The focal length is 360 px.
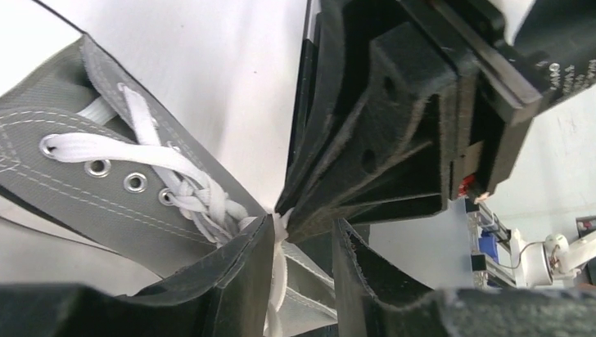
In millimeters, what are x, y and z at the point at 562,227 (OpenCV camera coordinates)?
(1495, 335, 1904)

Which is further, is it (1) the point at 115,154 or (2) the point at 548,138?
(2) the point at 548,138

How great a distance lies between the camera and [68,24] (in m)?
0.162

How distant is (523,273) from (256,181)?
2.688 ft

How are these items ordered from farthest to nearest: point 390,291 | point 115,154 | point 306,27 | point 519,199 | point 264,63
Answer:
1. point 519,199
2. point 306,27
3. point 264,63
4. point 115,154
5. point 390,291

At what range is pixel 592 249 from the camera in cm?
78.0

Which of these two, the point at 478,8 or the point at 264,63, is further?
the point at 264,63

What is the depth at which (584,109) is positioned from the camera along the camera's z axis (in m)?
2.037

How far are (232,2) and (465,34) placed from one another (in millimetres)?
251

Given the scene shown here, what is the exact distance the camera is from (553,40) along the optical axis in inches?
4.15

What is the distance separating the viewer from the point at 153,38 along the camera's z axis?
0.763 ft

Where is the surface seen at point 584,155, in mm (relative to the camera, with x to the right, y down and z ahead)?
(1661, -74, 1960)

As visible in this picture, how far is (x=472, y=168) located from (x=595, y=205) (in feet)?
7.678

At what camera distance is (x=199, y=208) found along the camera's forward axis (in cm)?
15.5

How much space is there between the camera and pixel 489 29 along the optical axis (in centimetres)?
8.6

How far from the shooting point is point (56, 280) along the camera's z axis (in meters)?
0.163

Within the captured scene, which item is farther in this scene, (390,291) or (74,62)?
(74,62)

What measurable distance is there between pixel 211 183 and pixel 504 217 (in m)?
2.328

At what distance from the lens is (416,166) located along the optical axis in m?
0.148

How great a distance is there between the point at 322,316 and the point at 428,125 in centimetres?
14.5

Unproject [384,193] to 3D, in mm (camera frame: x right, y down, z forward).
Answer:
(37, 11, 152)

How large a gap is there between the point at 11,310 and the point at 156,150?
0.121m

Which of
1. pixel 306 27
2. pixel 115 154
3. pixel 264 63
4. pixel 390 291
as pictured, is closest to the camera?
pixel 390 291
